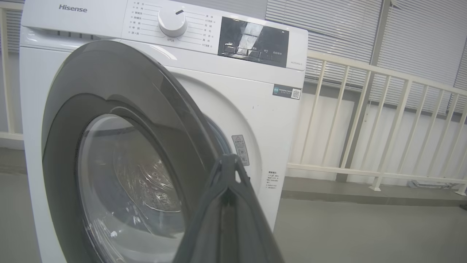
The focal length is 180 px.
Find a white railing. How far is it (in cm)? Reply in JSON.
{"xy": [351, 64], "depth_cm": 110.4}
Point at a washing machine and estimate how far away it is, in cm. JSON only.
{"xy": [187, 62], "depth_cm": 35.4}
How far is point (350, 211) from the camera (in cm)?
118.0
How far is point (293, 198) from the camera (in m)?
1.277
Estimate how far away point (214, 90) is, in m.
0.366
